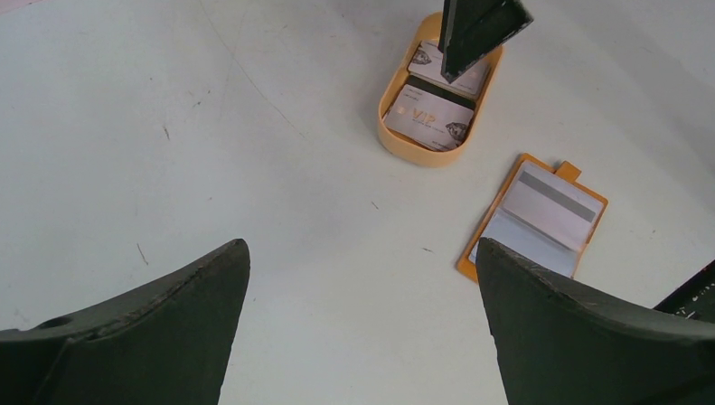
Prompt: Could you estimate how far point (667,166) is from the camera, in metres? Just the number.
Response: 0.432

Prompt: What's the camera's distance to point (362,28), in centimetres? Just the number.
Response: 49.6

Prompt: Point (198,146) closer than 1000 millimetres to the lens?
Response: Yes.

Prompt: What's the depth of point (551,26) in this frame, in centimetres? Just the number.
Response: 50.1

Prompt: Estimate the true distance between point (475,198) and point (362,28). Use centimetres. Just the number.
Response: 26.3

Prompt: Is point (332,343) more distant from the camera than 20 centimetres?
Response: Yes.

